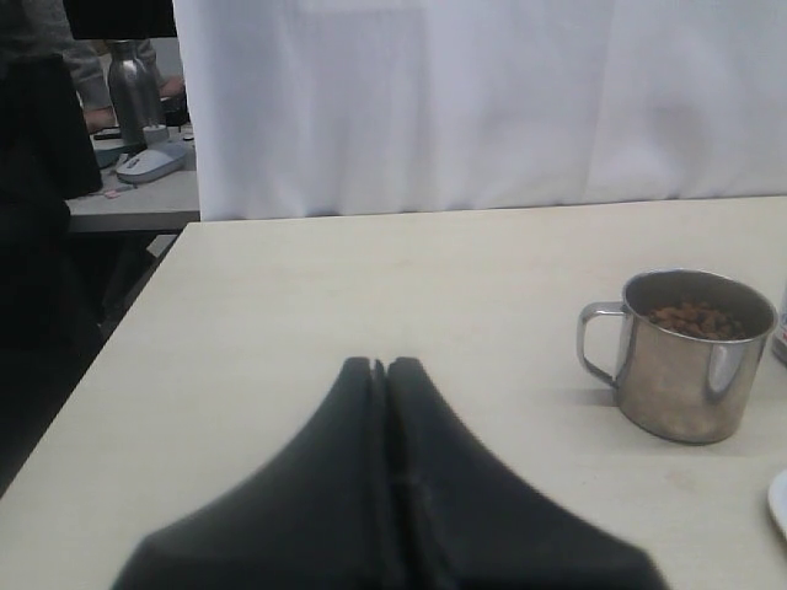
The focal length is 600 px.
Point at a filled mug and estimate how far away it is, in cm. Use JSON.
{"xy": [689, 357], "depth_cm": 34.1}
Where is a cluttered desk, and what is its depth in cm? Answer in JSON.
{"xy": [135, 191], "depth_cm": 86.7}
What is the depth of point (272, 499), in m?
0.066
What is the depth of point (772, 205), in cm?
66.3
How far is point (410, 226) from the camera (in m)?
0.671
